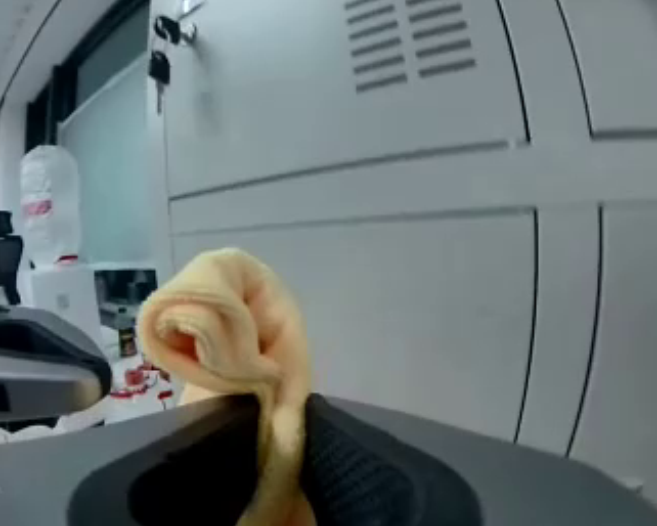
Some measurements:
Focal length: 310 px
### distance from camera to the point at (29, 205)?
Roughly 95.9 cm.

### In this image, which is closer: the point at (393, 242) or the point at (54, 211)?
The point at (393, 242).

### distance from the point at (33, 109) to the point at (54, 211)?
Roughly 310.7 cm.

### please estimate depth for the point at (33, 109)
Roughly 240.8 cm.

